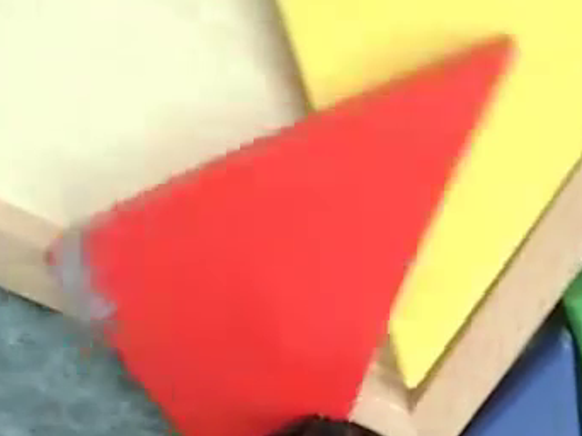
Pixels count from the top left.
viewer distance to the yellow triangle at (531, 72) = 0.10 m
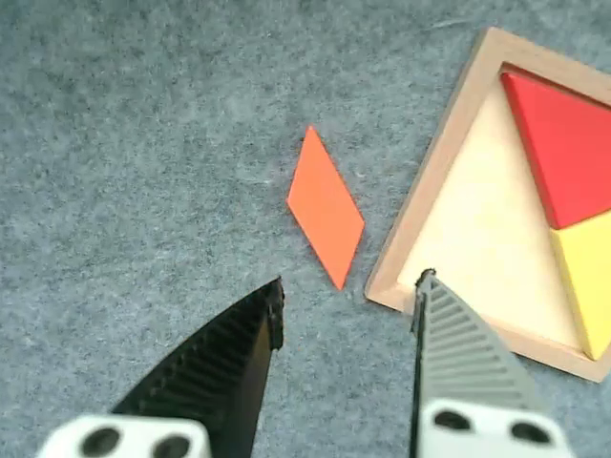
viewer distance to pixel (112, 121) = 0.19 m
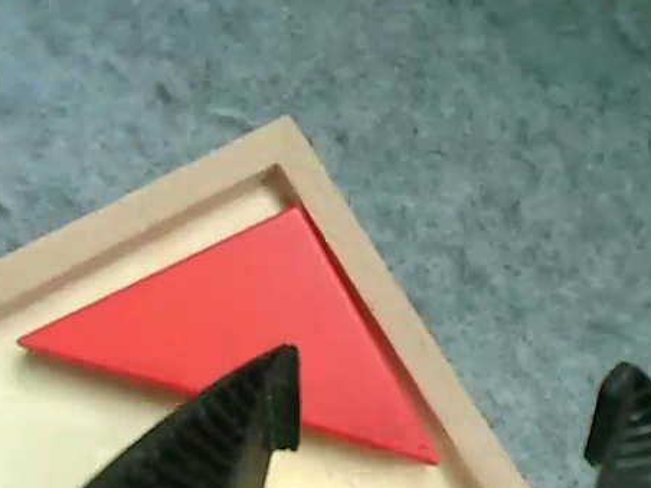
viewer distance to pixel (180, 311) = 0.15 m
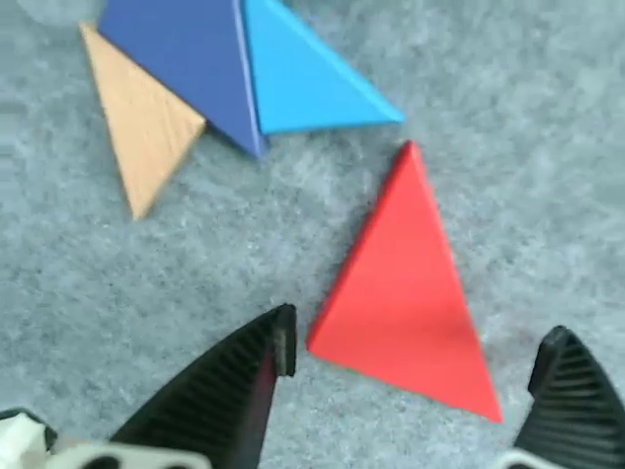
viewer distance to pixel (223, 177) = 0.12 m
